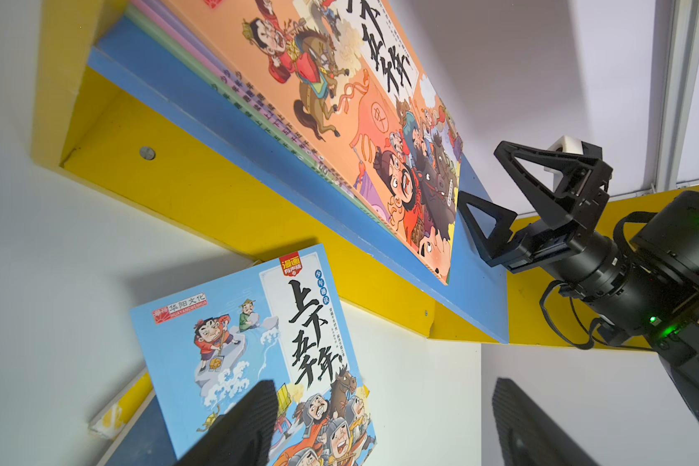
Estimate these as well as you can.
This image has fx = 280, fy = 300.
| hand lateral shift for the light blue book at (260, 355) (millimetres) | left 107 |
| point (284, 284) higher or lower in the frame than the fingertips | higher |
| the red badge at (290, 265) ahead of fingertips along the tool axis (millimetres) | 176 |
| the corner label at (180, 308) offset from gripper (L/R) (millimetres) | left 147 |
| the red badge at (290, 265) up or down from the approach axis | down |
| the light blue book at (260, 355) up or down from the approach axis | down |
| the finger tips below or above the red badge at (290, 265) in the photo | below |
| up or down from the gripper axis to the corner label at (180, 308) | down |
